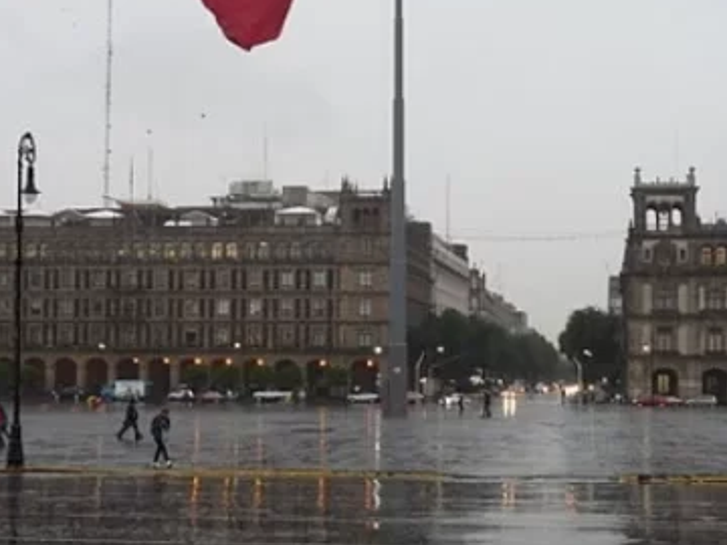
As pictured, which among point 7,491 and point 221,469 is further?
point 221,469

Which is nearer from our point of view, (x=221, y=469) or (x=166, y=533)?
(x=166, y=533)

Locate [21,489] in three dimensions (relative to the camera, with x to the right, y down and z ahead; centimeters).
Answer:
(-590, 374, 2846)

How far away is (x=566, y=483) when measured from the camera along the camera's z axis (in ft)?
98.4

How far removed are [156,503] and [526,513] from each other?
5704 millimetres

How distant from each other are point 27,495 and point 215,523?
6.70 m

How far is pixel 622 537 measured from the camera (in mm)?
19421

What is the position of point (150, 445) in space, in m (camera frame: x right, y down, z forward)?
(-6.03, 4.88, 46.56)

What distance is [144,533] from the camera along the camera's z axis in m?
19.8

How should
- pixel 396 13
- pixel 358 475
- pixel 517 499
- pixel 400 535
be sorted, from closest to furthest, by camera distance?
pixel 400 535
pixel 517 499
pixel 358 475
pixel 396 13

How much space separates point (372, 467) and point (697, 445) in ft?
57.2

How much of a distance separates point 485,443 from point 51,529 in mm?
28408

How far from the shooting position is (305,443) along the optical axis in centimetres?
4711

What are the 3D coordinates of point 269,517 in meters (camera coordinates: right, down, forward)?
(-1.27, 3.32, 22.25)

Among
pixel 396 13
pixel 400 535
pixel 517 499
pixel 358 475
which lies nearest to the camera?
pixel 400 535

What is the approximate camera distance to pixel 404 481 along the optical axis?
99.0ft

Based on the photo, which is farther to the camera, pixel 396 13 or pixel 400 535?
pixel 396 13

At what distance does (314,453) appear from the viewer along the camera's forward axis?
40.9 metres

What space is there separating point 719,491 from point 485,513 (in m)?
6.82

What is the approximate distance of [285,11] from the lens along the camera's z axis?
1861cm

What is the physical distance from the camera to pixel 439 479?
1209 inches

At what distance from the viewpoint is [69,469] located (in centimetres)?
3409

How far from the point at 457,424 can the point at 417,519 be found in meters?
45.1
